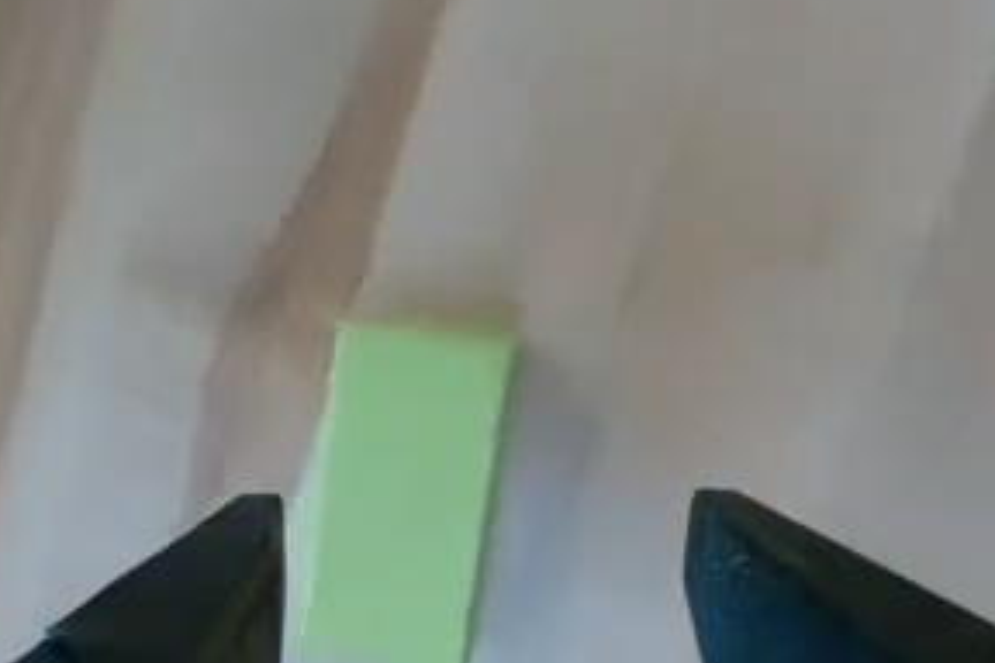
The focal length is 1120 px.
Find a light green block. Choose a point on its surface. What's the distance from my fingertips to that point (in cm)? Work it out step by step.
Where the fingertips would meet: at (502, 551), depth ≈ 11.0 cm
Light green block: at (416, 492), depth ≈ 19.9 cm
Forward = object depth − fingertip depth = 19.9 − 11.0 = 8.9 cm
Right of the fingertips ≈ -0.7 cm
Down from the fingertips ≈ 0.5 cm
Total distance = √(forward² + right² + down²) = √(8.9² + (-0.7)² + 0.5²) = 8.9 cm
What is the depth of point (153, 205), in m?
0.205
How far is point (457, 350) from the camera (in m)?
0.188
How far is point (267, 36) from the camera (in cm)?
19.7
